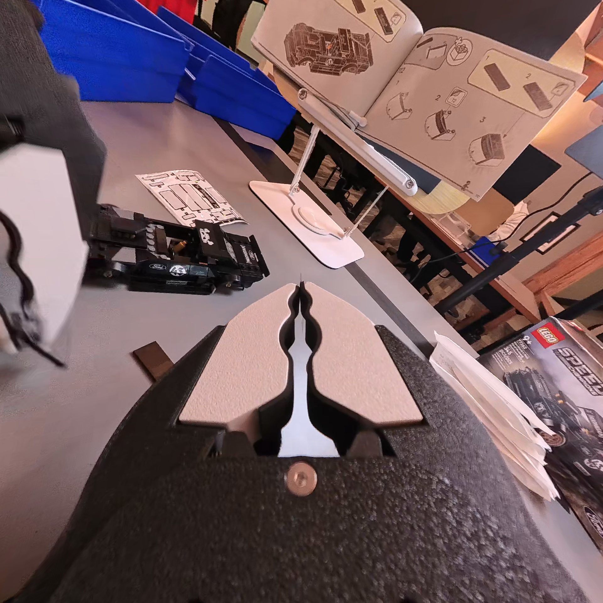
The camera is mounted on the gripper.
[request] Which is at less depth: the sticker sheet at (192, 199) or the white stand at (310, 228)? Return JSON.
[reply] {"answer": "sticker sheet"}
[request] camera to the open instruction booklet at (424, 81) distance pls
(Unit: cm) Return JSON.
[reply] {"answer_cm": 29.4}
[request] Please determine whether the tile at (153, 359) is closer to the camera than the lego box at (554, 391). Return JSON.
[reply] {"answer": true}
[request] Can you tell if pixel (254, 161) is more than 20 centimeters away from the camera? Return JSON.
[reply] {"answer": true}
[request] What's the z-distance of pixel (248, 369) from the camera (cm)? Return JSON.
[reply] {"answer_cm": 7.8}
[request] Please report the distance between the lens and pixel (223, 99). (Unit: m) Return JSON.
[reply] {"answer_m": 0.559}
